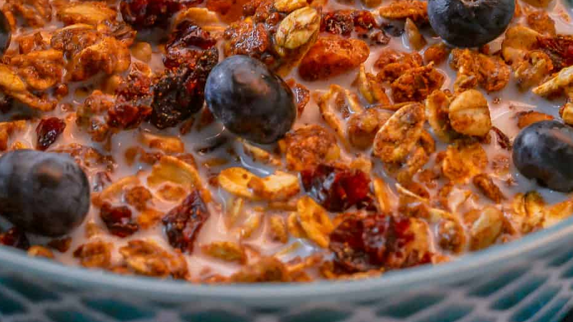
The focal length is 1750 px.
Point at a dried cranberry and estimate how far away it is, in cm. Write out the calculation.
Pixel: (371, 242)
Endpoints: (331, 245), (411, 239)
Size in pixels = sqrt((411 - 331)^2 + (245 - 239)^2) = 80 px
True size ≈ 1.2 cm
Distance from the camera = focal length * true size / size in pixels = 1750 * 1.2 / 80 = 26.2 cm
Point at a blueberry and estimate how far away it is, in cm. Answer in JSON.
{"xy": [38, 191], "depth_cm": 26.2}
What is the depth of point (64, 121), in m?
0.293
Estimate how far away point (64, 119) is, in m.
0.293
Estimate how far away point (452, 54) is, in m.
0.303
